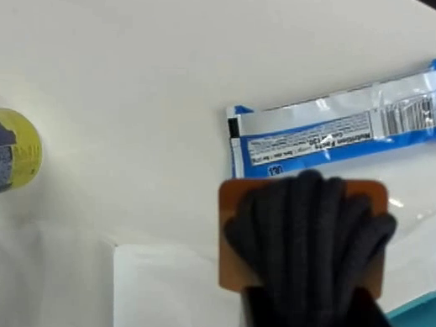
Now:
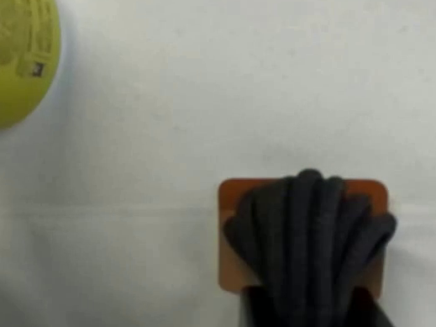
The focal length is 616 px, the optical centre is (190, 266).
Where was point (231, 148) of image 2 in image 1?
[108, 207]
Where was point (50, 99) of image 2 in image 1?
[35, 177]
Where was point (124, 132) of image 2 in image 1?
[66, 195]
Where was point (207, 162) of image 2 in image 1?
[99, 212]
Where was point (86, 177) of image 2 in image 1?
[48, 211]
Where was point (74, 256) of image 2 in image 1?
[41, 243]
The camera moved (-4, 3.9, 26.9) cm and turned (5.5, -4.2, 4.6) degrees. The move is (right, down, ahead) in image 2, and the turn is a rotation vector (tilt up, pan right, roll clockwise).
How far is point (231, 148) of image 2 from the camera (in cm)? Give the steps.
In image 1: (108, 207)
Lens distortion: small
Without the rotation = (108, 207) rotated by (-5.5, 4.2, -4.6) degrees = (152, 271)
Parallax in y = 271 − 148 = 123 px
Pixels from centre = 271 − 266 = 5 px
Depth = (focal length × move down − pixels from centre × move ahead) / parallax = (616 × 3.9 − 5 × 26.9) / 123 = (2402.4 − 134.5) / 123 = 2267.9 / 123 = 18.4 cm
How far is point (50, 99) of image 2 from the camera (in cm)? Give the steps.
In image 1: (35, 177)
Lens distortion: small
Without the rotation = (35, 177) rotated by (-5.5, 4.2, -4.6) degrees = (79, 248)
Parallax in y = 248 − 99 = 149 px
Pixels from centre = 248 − 266 = -18 px
Depth = (focal length × move down − pixels from centre × move ahead) / parallax = (616 × 3.9 − (-18) × 26.9) / 149 = (2402.4 − (-484.2)) / 149 = 2886.6 / 149 = 19.4 cm
